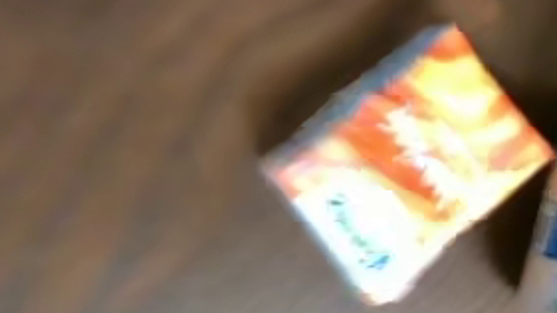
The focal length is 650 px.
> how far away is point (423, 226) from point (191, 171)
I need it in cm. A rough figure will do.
8
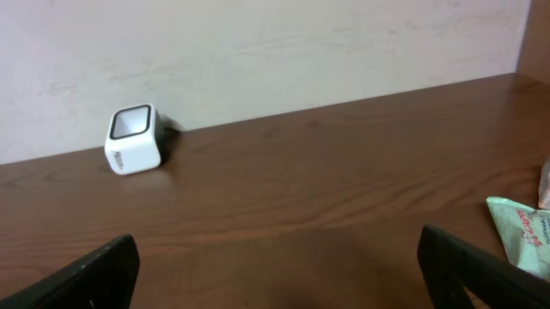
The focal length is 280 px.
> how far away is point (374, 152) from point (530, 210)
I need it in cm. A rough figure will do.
20
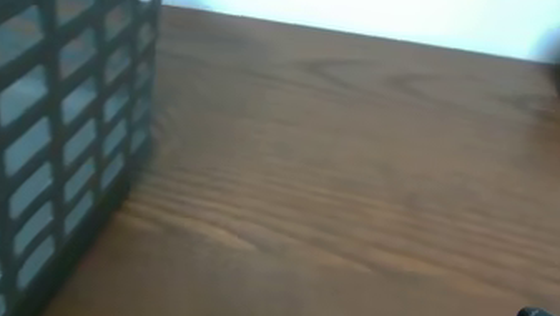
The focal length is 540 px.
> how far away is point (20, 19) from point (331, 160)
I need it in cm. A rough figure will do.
28
